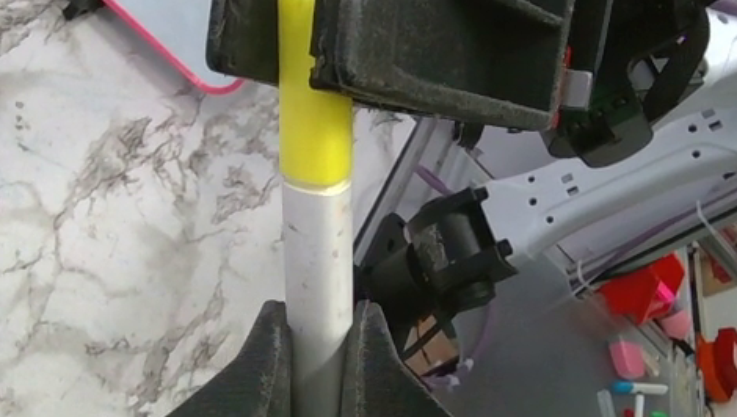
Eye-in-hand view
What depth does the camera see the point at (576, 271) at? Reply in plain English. The point at (576, 271) has a depth from the camera of 0.889 meters.
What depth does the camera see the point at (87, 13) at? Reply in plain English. The point at (87, 13) has a depth from the camera of 0.559 meters.
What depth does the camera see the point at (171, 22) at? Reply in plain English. The point at (171, 22) has a depth from the camera of 0.556 meters.
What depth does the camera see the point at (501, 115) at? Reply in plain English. The point at (501, 115) has a depth from the camera of 0.141 meters.
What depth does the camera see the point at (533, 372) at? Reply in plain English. The point at (533, 372) has a depth from the camera of 0.735 meters.
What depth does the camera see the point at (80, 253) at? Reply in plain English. The point at (80, 253) has a depth from the camera of 0.456 meters.
